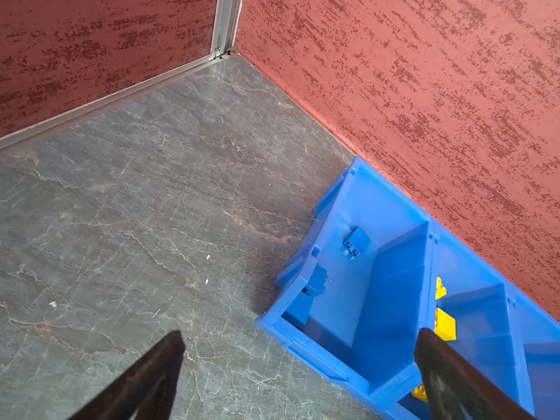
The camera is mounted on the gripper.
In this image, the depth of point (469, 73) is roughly 35.6 cm.
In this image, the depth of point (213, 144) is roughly 39.6 cm.
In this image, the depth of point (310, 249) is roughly 25.0 cm.
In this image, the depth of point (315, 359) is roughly 25.4 cm.
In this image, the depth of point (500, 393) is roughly 5.8 cm.
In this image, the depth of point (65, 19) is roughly 30.9 cm.
